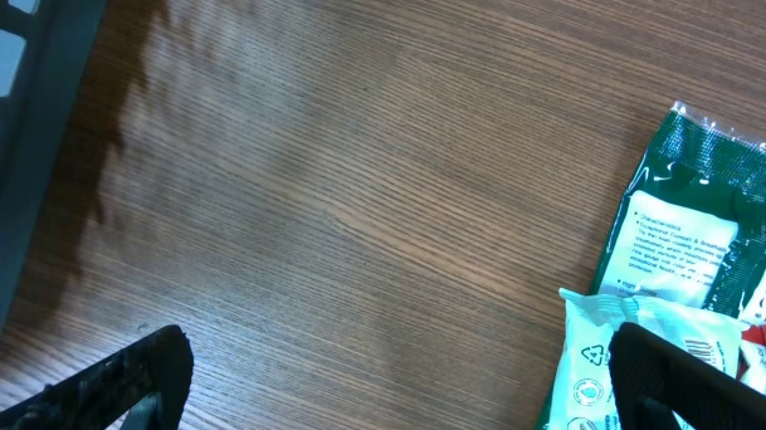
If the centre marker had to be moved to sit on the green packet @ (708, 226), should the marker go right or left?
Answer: Right
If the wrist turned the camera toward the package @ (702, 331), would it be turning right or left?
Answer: Right
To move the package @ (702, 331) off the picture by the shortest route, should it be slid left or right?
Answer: Right
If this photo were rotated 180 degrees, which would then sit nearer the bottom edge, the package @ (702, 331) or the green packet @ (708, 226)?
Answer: The green packet
